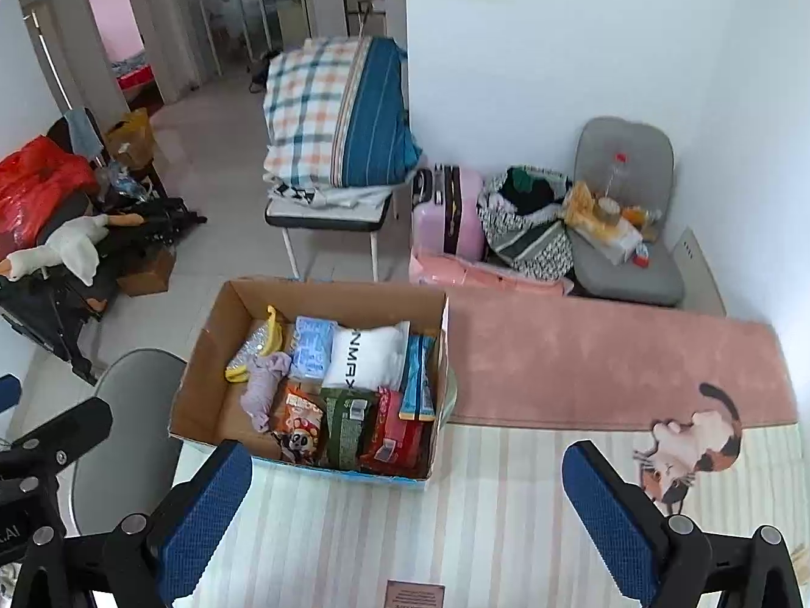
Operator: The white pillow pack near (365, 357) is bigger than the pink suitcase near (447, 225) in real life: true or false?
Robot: false
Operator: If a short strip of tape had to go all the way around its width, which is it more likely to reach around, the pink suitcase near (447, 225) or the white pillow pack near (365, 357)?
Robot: the white pillow pack
